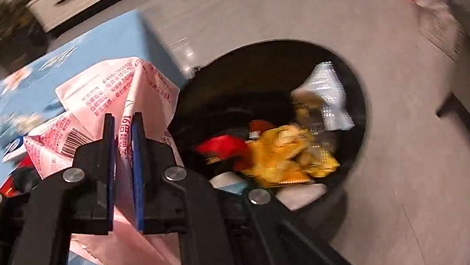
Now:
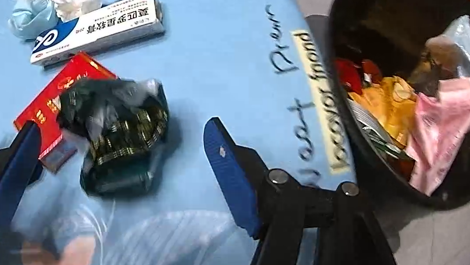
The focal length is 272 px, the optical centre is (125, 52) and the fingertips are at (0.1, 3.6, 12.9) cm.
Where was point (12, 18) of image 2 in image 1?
out of view
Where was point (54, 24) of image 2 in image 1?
[16, 136]
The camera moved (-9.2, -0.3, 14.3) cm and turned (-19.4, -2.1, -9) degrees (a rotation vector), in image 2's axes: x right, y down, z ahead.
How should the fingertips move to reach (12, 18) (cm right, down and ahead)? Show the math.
Same point in image 1: out of view, so can't triangulate
Estimated depth: about 29.0 cm
Right of the camera: about -12.8 cm
Down from the camera: about -4.0 cm
Offset = (right, down, depth) - fingertips = (-12.8, -4.0, 29.0) - (0.1, 3.6, 12.9) = (-12.9, -7.6, 16.1) cm
Is that point where the fingertips would close? no
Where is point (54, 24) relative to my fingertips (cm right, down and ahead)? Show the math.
Same point in image 1: (16, 136)
Lens distortion: too large to triangulate
Estimated depth: about 28.7 cm
Right of the camera: about -7.7 cm
Down from the camera: about -3.1 cm
Offset = (right, down, depth) - fingertips = (-7.7, -3.1, 28.7) - (0.1, 3.6, 12.9) = (-7.8, -6.7, 15.8) cm
Is that point where the fingertips would close? no
